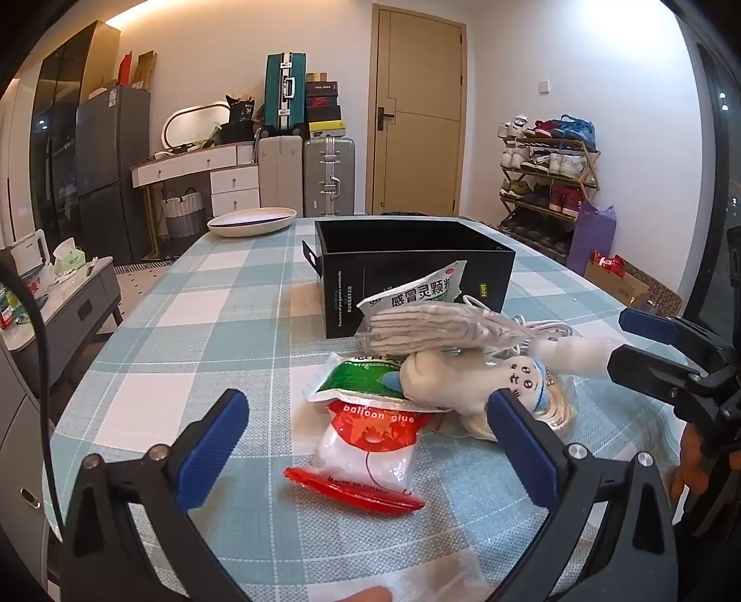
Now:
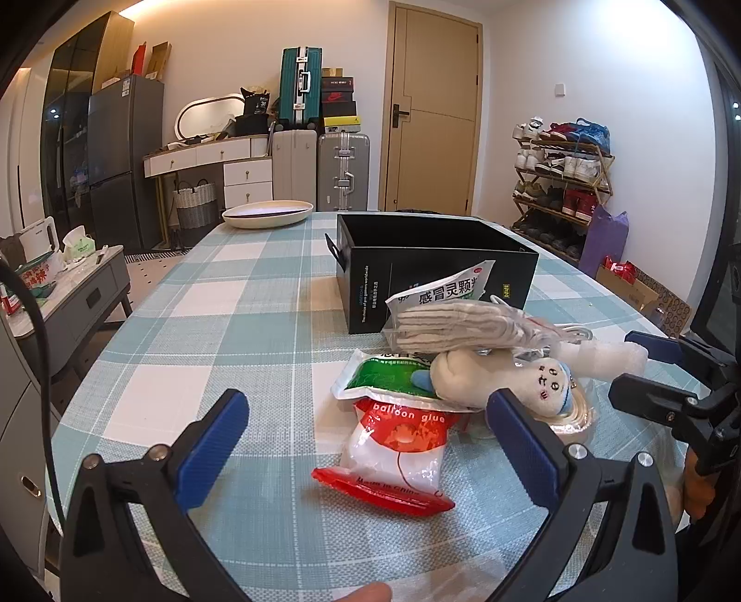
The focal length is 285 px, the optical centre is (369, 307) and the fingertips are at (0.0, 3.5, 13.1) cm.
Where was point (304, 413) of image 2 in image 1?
[282, 415]
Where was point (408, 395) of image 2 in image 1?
[378, 396]
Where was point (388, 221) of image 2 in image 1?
[362, 226]
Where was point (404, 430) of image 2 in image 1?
[374, 431]
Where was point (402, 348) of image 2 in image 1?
[375, 351]
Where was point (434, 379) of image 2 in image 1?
[402, 380]
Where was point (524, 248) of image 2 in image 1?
[501, 247]
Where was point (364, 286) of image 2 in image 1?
[338, 291]
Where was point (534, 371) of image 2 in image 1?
[505, 369]
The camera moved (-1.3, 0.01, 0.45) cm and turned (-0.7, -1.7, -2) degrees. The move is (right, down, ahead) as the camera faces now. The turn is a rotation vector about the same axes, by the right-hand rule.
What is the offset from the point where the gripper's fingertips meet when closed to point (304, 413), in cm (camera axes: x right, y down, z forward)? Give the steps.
Same point in image 1: (282, 415)
Lens distortion: too large to triangulate
Depth ≈ 16.0 cm
Right of the camera ≈ -3.9 cm
Down from the camera ≈ 6.3 cm
From the fingertips = (right, down, depth) - fingertips = (-3.9, 6.3, 16.0) - (0.0, 3.5, 13.1) = (-3.9, 2.8, 2.9) cm
If I closed now, would that point be between the fingertips? no
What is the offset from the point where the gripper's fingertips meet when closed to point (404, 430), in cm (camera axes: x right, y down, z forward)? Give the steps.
Same point in image 1: (374, 431)
Lens distortion: too large to triangulate
Depth ≈ 12.5 cm
Right of the camera ≈ 1.7 cm
Down from the camera ≈ 5.8 cm
From the fingertips = (right, down, depth) - fingertips = (1.7, 5.8, 12.5) - (0.0, 3.5, 13.1) = (1.7, 2.3, -0.6) cm
If I closed now, would that point be between the fingertips? no
